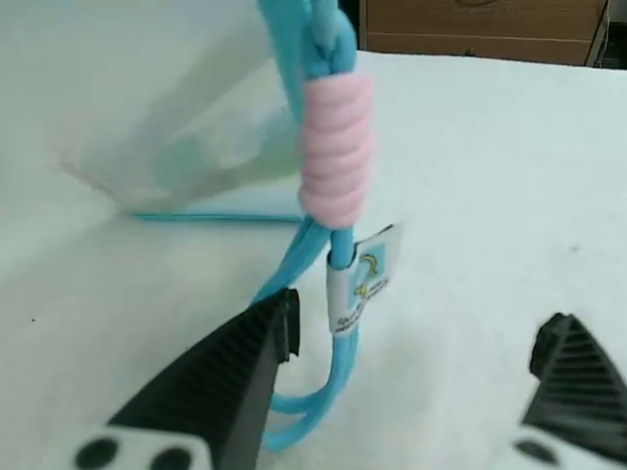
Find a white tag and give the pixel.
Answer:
(362, 277)

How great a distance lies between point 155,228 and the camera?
10.30 inches

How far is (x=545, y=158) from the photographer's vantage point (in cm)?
26.2

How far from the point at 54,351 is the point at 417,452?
16.8 centimetres

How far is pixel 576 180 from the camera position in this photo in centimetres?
24.8

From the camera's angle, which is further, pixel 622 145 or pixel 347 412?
pixel 622 145

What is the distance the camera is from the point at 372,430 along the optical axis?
0.574 feet

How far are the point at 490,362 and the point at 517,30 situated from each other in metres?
1.064

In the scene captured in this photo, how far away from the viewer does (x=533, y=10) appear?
0.991 metres

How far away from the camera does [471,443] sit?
0.168 metres

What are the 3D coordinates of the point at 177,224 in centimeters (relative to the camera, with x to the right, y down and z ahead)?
(-7.8, -0.6, 26.2)

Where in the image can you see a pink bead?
[337,149]

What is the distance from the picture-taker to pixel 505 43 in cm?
106.6

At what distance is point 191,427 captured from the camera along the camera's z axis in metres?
0.084

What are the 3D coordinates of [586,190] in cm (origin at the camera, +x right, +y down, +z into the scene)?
(14.3, -2.4, 24.2)

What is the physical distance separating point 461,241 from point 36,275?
0.740ft

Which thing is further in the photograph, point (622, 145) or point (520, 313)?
point (622, 145)

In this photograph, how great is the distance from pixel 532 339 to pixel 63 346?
0.210m

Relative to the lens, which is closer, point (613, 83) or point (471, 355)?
point (471, 355)
